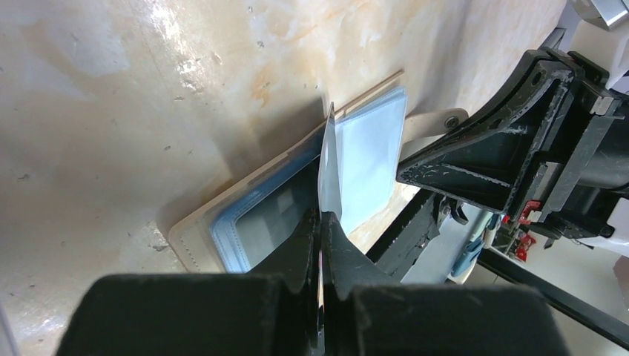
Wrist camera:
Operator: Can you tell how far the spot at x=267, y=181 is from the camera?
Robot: The spot at x=267, y=181 lies at roughly 144 mm from the camera.
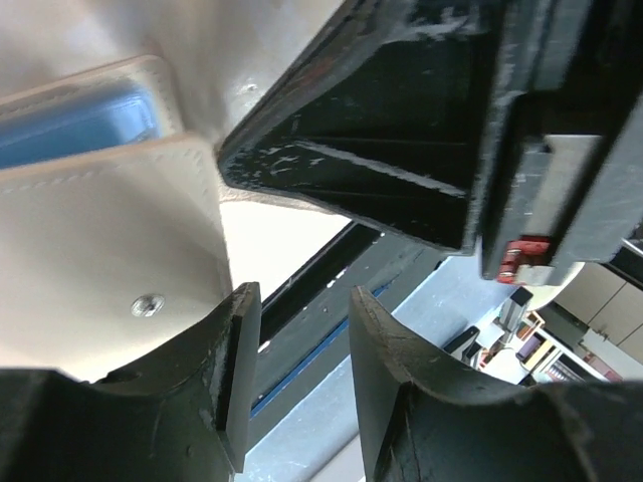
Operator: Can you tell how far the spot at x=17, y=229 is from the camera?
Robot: The spot at x=17, y=229 lies at roughly 92 mm from the camera.
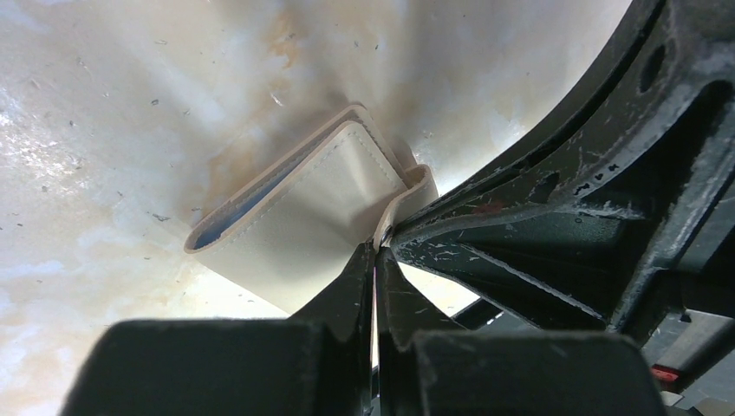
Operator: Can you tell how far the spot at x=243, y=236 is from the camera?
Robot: The spot at x=243, y=236 lies at roughly 124 mm from the camera.
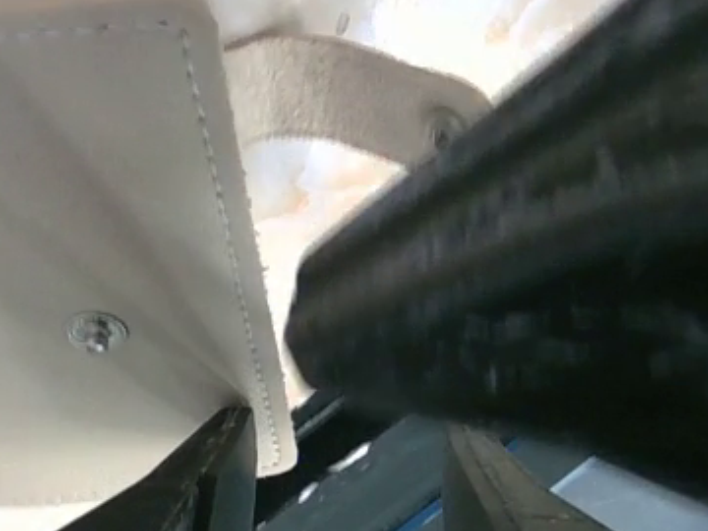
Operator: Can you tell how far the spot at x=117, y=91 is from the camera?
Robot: The spot at x=117, y=91 lies at roughly 95 mm from the camera.
